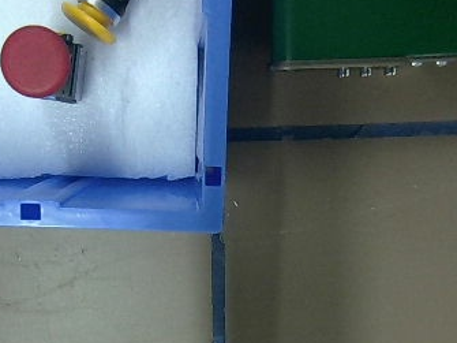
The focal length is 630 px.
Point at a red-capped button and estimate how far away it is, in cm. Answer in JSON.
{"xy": [36, 60], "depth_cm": 34.2}
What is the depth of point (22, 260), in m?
0.477
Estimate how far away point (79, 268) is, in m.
0.478
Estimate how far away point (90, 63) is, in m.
0.417
